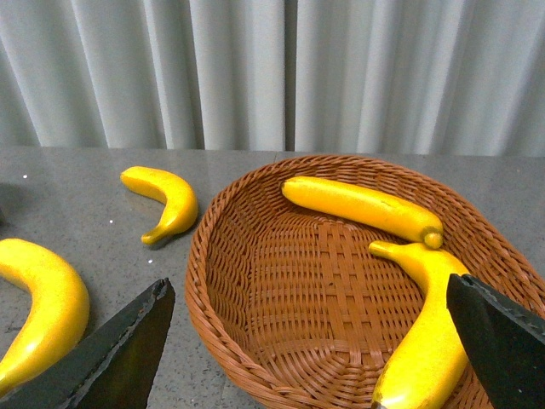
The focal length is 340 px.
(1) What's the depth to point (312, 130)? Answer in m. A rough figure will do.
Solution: 0.62 metres
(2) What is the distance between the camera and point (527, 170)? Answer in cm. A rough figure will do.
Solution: 55 centimetres
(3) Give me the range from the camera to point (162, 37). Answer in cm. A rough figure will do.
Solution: 56 centimetres
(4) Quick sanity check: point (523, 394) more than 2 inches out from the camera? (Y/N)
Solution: Y
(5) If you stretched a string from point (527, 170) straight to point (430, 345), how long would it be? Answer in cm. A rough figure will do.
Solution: 49 centimetres
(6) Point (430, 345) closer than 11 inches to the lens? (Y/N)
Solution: Y
